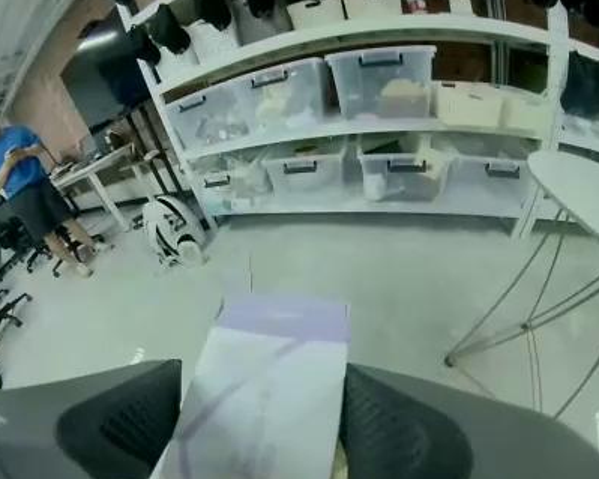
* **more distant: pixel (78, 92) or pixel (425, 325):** pixel (78, 92)
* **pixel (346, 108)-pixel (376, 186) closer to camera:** pixel (346, 108)
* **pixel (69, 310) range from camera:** 113.9 cm
